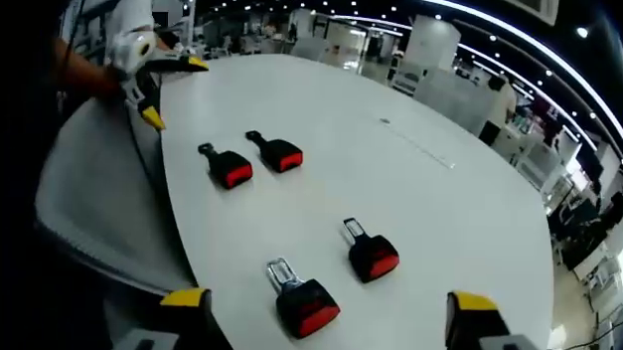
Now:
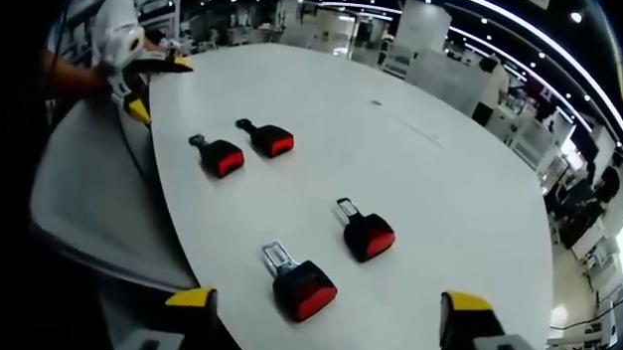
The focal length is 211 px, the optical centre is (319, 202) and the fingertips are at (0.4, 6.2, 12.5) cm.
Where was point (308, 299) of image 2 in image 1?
[311, 316]
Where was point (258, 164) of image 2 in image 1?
[267, 178]
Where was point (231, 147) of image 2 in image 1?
[240, 159]
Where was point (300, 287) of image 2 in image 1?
[304, 305]
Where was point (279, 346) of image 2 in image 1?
out of view
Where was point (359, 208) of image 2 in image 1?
[365, 228]
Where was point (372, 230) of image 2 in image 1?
[377, 251]
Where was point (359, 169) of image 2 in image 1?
[366, 188]
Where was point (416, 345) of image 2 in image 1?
out of view
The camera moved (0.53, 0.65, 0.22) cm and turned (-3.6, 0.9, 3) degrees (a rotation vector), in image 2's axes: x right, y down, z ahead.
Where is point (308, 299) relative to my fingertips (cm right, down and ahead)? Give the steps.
Match in image 1: (311, 316)
Lens distortion: too large to triangulate
Depth by eye ≈ 17.4 cm
Right of the camera ≈ -1.0 cm
Down from the camera ≈ 8.7 cm
Offset = (right, down, depth) - fingertips = (-1.0, 8.7, 17.4) - (0.4, 6.2, 12.5) = (-1.4, 2.5, 4.9) cm
Is that point where the fingertips would close? no
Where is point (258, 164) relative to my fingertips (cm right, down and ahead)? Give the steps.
Match in image 1: (267, 178)
Lens distortion: small
Corrected for the turn = (267, 178) rotated by (3.6, -0.9, -3) degrees = (261, 167)
Disparity in x = 261 - 258 = 3 px, too small to triangulate
Depth by eye ≈ 32.0 cm
Right of the camera ≈ -9.6 cm
Down from the camera ≈ -6.0 cm
Offset = (right, down, depth) - fingertips = (-9.6, -6.0, 32.0) - (0.4, 6.2, 12.5) = (-10.0, -12.2, 19.5) cm
Is that point where the fingertips would close? no
